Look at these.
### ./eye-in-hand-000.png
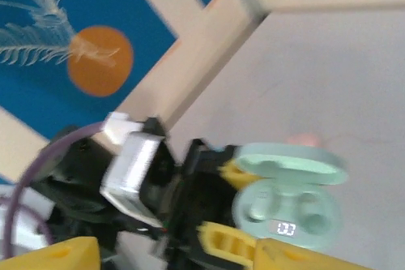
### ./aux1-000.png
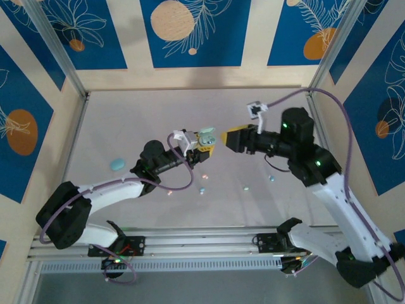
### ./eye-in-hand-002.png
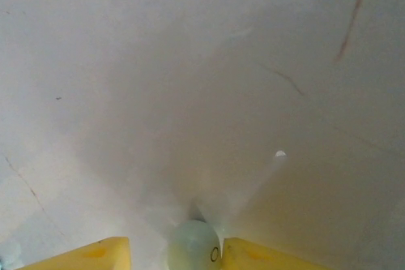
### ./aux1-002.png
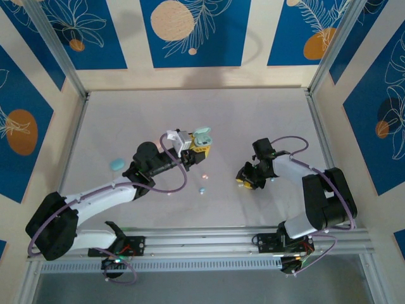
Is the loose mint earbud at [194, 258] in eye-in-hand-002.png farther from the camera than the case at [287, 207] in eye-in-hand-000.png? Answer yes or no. no
